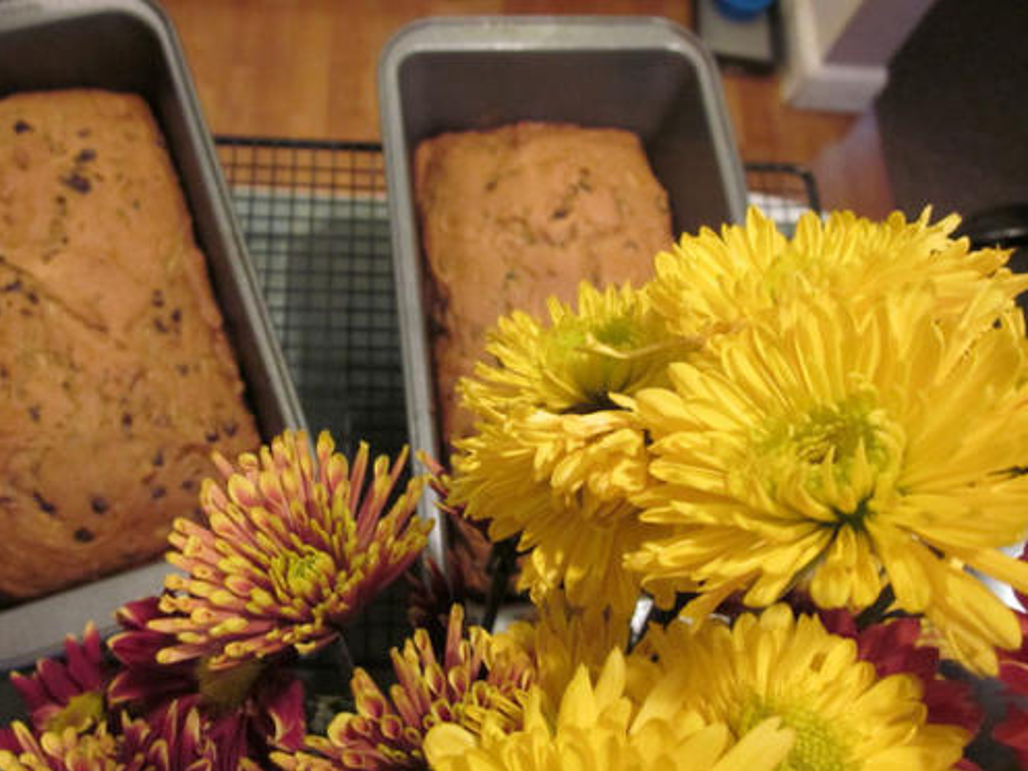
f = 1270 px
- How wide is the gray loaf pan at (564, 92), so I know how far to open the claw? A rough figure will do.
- approx. 14 cm
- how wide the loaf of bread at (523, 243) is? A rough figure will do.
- approx. 11 cm
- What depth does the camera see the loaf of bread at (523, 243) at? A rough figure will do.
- approx. 56 cm
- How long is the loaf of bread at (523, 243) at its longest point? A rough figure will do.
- approx. 20 cm
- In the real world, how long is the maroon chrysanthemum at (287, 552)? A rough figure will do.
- approx. 7 cm
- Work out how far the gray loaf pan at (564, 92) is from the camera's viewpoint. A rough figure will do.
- approx. 59 cm
